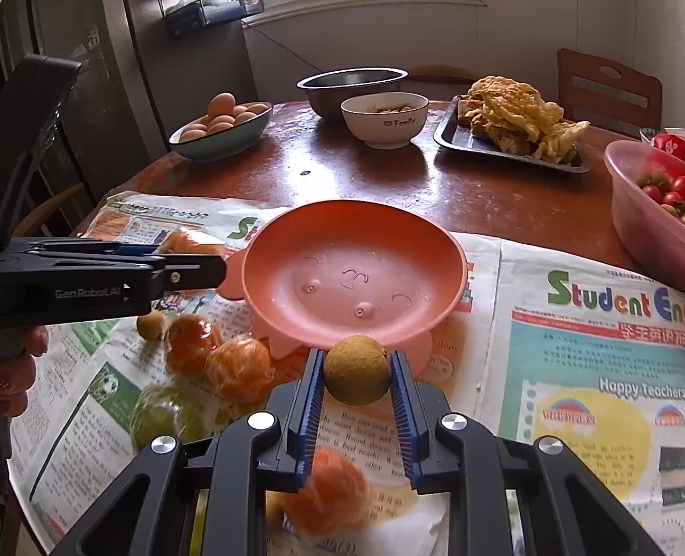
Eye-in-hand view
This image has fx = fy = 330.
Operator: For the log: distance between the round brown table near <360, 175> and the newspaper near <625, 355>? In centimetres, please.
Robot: Approximately 30.9 centimetres.
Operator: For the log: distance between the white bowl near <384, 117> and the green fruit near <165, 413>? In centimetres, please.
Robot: Approximately 35.1 centimetres.
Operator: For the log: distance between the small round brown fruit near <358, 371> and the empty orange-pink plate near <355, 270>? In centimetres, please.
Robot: Approximately 13.5 centimetres.
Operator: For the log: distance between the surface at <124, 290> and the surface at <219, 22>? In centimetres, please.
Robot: Approximately 100.3 centimetres.
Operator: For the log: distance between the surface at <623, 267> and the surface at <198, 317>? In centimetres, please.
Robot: Approximately 33.3 centimetres.
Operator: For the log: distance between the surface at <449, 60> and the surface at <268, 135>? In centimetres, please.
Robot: Approximately 84.2 centimetres.
